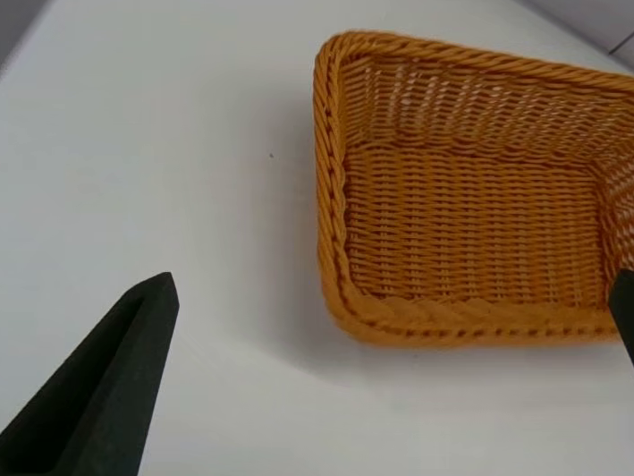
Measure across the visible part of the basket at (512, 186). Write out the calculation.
True size: about 19.8 cm
Opposite edges: (515, 56), (520, 343)
Size in the image = sqrt((520 - 515)^2 + (343 - 56)^2) = 287 px
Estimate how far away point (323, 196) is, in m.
0.333
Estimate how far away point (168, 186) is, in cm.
39.1
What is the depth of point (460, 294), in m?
0.441
